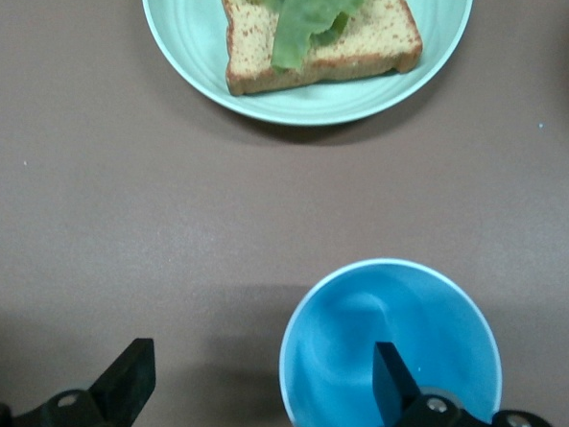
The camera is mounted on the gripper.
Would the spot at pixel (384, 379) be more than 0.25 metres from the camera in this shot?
no
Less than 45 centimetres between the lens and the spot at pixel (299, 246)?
yes
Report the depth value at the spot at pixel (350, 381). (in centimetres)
19.9 centimetres
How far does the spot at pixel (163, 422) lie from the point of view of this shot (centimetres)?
20.1 centimetres
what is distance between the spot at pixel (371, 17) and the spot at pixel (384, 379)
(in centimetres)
19.7 centimetres
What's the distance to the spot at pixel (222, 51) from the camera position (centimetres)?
24.0 centimetres
